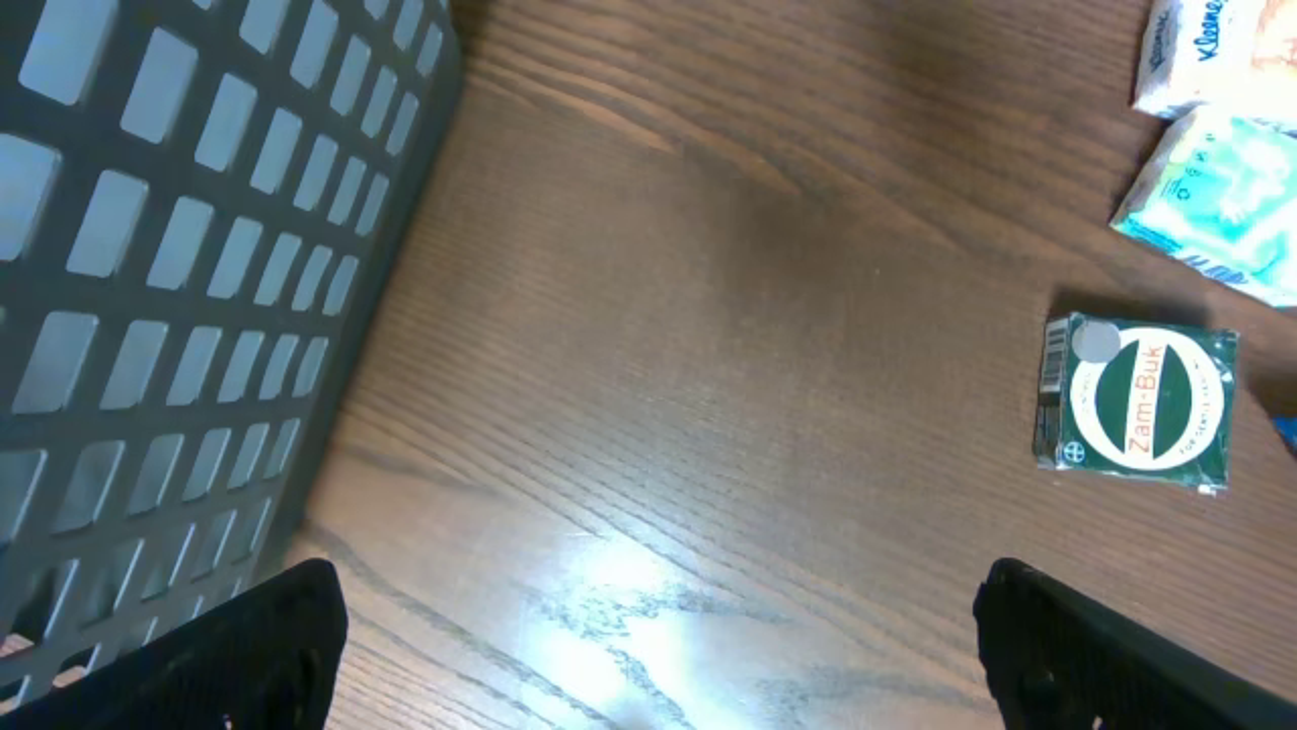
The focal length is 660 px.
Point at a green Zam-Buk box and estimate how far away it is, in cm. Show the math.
Position in the image: (1137, 376)
Edges: (1128, 474), (1145, 323)
Apparent size = sqrt((1145 - 1128)^2 + (474 - 323)^2) = 152 px
Actual size: about 6.0 cm
Depth = focal length * actual size / apparent size = 660 * 6.0 / 152 = 26.1 cm
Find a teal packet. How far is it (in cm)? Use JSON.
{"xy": [1208, 209], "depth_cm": 25.3}
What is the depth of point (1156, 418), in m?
0.26
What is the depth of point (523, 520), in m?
0.31
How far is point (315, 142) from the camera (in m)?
0.22
